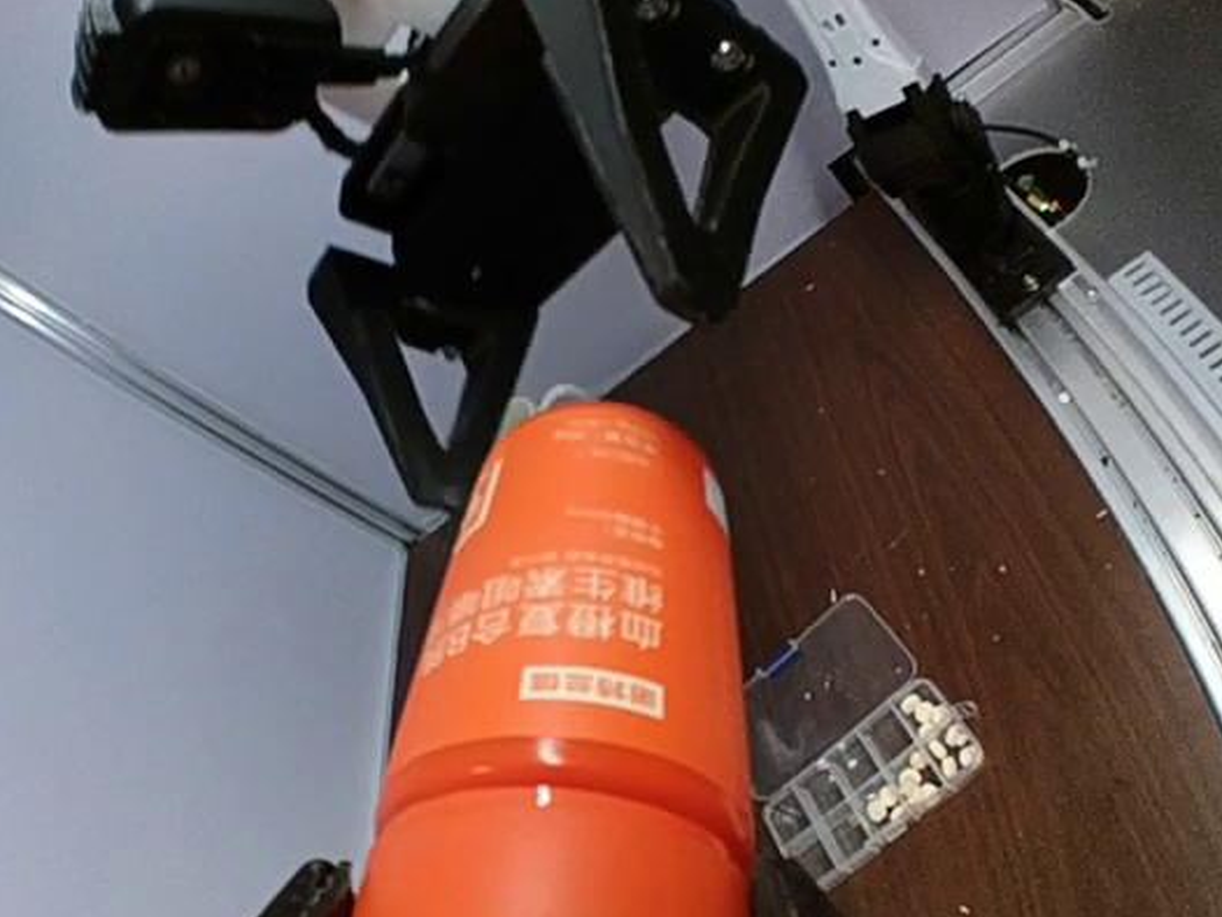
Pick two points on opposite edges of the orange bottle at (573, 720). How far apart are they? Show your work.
Actual size ≈ 4.6 cm
Opposite edges: (403, 720), (743, 720)
Size in pixels = 743 - 403 = 340 px
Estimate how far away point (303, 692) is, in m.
0.820
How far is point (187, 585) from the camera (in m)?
0.788
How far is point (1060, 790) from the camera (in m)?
0.318
